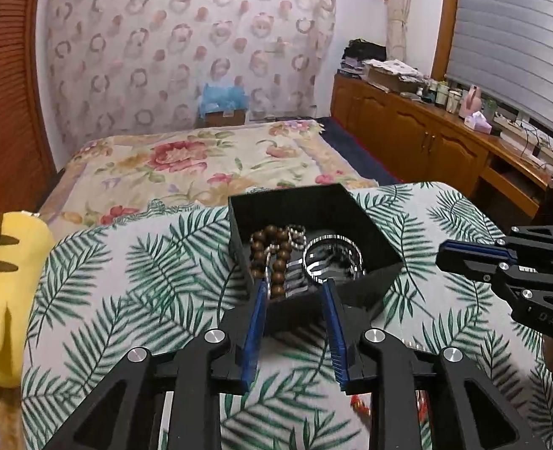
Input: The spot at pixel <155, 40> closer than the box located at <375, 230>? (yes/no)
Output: No.
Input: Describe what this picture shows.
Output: Gripper jaws with blue tips are in front of a black open container holding brown beads and a silver-coloured ring, on a leaf-patterned cloth in a room with a flowered bedspread and a wooden cabinet.
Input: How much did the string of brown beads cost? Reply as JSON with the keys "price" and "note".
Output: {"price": null, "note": "The price can't be told from the photo."}
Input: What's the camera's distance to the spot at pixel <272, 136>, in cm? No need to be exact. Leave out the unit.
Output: 125
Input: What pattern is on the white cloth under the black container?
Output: Green palm-like leaves
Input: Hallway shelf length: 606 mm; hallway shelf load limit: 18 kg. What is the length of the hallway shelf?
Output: 606 mm
